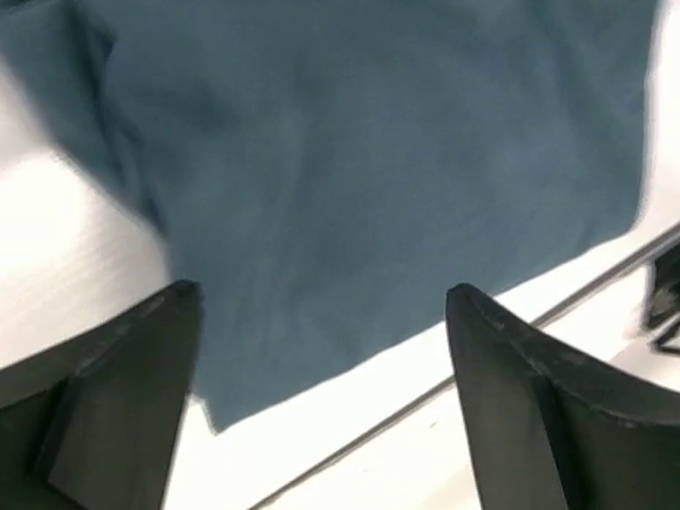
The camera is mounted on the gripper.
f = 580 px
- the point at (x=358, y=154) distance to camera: 22 cm
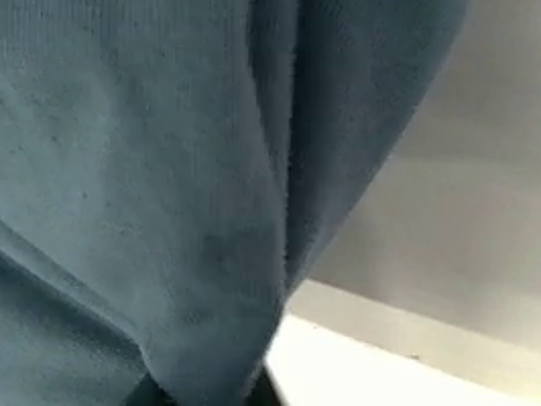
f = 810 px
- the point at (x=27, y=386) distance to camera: 16 cm
